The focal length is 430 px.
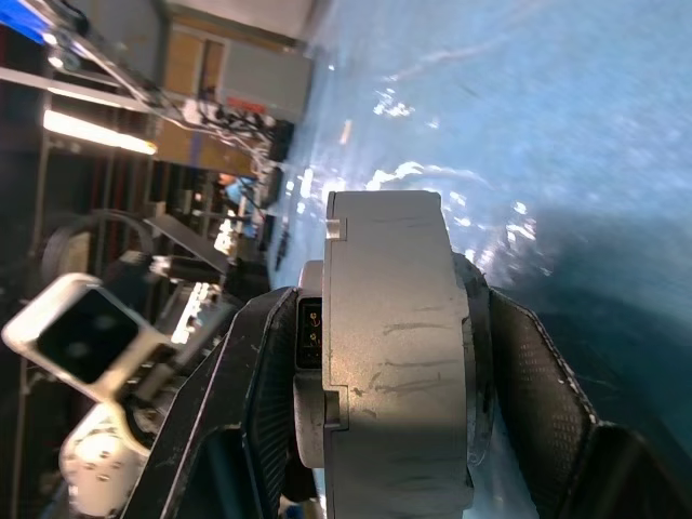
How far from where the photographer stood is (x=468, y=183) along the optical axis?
156mm

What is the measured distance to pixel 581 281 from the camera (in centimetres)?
9.9

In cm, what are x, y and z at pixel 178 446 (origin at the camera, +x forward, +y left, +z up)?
(6.0, 2.3, -2.6)

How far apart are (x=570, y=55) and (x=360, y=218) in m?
0.07

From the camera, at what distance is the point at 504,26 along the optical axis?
14.9 centimetres

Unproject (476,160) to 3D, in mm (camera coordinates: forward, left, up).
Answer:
(154, -49, 35)

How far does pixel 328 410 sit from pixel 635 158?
0.267 ft

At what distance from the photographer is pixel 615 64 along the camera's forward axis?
0.10 meters

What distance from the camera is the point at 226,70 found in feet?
2.55

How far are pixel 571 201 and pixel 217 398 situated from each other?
0.09m

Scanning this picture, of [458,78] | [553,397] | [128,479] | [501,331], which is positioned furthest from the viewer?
[128,479]

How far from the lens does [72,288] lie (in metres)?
0.21

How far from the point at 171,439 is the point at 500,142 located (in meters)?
0.13

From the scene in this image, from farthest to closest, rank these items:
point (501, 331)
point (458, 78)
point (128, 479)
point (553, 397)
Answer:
point (128, 479), point (458, 78), point (501, 331), point (553, 397)

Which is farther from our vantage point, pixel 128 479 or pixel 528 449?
pixel 128 479

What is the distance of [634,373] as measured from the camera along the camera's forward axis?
84 millimetres

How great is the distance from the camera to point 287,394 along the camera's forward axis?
84 millimetres

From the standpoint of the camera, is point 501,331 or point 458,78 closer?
point 501,331

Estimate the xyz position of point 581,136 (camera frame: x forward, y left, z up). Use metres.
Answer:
(0.106, -0.060, 0.030)

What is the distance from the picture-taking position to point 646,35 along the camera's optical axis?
0.09 metres

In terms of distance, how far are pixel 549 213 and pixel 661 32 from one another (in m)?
0.04

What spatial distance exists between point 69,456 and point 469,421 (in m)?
0.31

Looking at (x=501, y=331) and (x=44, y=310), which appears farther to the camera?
(x=44, y=310)
